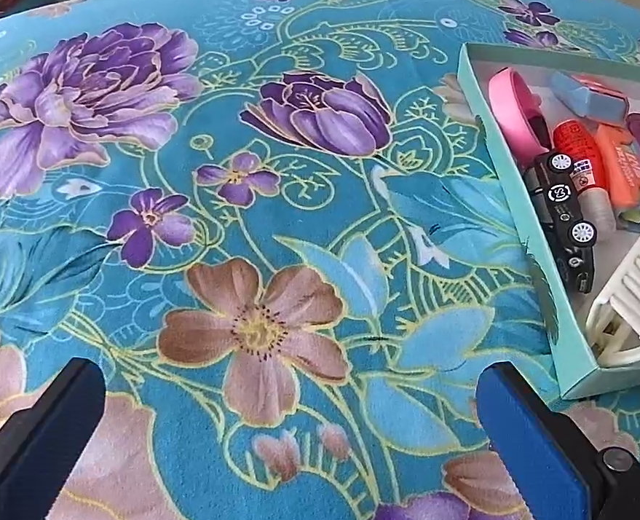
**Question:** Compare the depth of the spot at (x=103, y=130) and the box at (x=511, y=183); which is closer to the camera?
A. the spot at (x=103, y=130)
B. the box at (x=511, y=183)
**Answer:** B

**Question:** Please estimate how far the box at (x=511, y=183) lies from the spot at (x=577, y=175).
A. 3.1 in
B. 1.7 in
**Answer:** B

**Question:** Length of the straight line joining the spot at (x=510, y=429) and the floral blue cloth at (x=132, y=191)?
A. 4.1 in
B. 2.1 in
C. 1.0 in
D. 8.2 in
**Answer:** D

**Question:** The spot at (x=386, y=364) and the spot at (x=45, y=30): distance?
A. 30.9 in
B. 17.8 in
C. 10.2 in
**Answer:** B

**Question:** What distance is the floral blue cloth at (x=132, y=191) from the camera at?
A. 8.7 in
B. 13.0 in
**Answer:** A

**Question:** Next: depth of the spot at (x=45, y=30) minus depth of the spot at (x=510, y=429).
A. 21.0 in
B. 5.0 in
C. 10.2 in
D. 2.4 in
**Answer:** C

